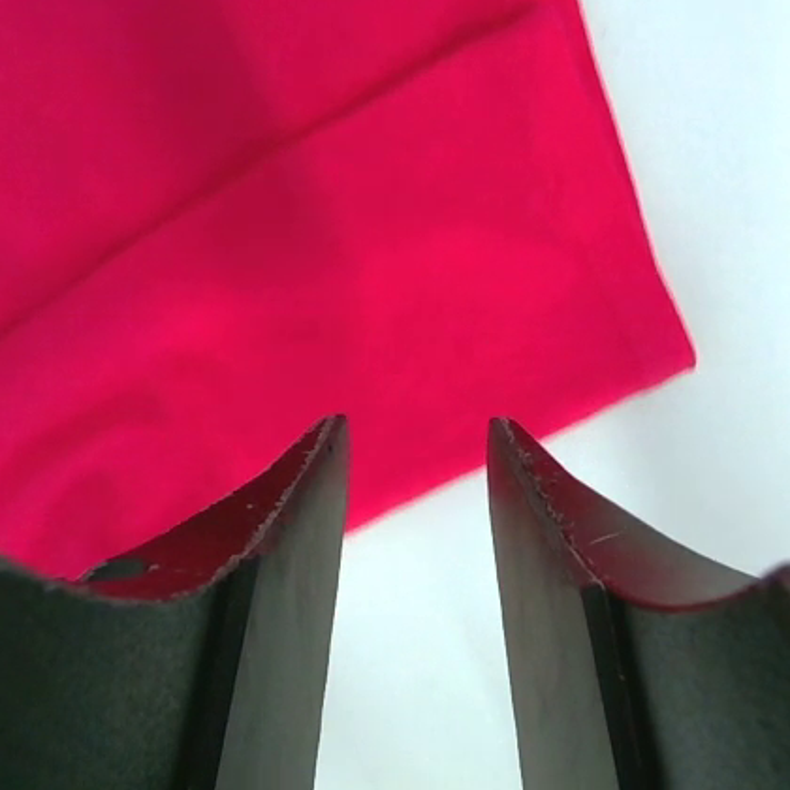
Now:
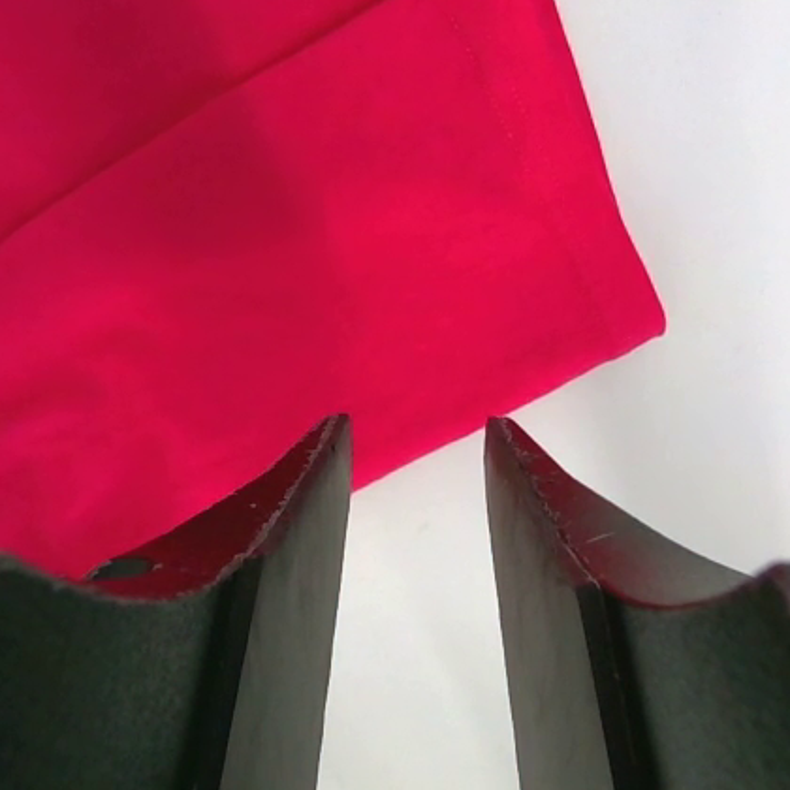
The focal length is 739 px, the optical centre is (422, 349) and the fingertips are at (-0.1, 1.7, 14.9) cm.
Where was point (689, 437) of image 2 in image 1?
[722, 463]
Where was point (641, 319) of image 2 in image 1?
[672, 354]
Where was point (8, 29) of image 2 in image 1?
[97, 90]
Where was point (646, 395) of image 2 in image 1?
[679, 425]
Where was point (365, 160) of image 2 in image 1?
[411, 208]
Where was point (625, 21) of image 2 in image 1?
[662, 78]
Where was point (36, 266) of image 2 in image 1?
[112, 299]
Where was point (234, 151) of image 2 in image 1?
[289, 200]
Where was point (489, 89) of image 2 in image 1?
[531, 142]
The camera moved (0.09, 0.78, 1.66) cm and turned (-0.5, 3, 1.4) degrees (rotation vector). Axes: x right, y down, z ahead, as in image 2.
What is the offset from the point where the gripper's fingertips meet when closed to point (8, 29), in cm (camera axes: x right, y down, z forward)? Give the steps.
Same point in image 1: (97, 90)
Lens distortion: small
Without the rotation = (97, 90) rotated by (0.5, -3, -1.4) degrees = (42, 85)
Parallax in y = 85 - 29 = 56 px
Pixels from centre = 85 - 349 = -264 px
Depth = (focal length * move down - pixels from centre * move ahead) / parallax = (739 * 0.78 - (-264) * 1.66) / 56 = (576.42 - (-438.24)) / 56 = 1014.66 / 56 = 18.1 cm
Right of the camera ≈ -10.3 cm
Down from the camera ≈ -7.9 cm
From the fingertips = (right, down, depth) - fingertips = (-10.3, -7.9, 18.1) - (-0.1, 1.7, 14.9) = (-10.2, -9.6, 3.2) cm
Between the fingers? no
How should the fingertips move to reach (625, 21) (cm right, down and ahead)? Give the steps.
Same point in image 1: (662, 78)
Lens distortion: small
Without the rotation = (662, 78) rotated by (0.5, -3, -1.4) degrees = (614, 70)
Parallax in y = 70 - 21 = 49 px
Pixels from centre = 70 - 349 = -279 px
Depth = (focal length * move down - pixels from centre * move ahead) / parallax = (739 * 0.78 - (-279) * 1.66) / 49 = (576.42 - (-463.14)) / 49 = 1039.56 / 49 = 21.2 cm
Right of the camera = (x - centre x) * depth / focal length = (625 - 422) * 21.2 / 739 = 5.8 cm
Down from the camera = (y - centre y) * depth / focal length = (21 - 349) * 21.2 / 739 = -9.4 cm
From the fingertips = (right, down, depth) - fingertips = (5.8, -9.4, 21.2) - (-0.1, 1.7, 14.9) = (5.9, -11.1, 6.3) cm
Between the fingers? no
